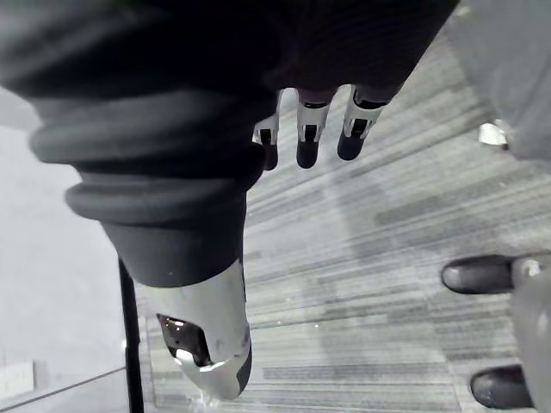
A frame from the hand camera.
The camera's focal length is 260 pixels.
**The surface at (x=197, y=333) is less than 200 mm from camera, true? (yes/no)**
Yes

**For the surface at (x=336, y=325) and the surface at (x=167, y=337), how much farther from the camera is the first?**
Roughly 537 mm

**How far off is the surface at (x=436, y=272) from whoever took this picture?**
Roughly 544 mm

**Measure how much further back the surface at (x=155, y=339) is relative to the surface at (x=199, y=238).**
Roughly 954 mm

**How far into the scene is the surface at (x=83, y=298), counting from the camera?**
Roughly 868 mm

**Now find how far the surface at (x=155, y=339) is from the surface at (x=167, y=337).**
Roughly 1092 mm

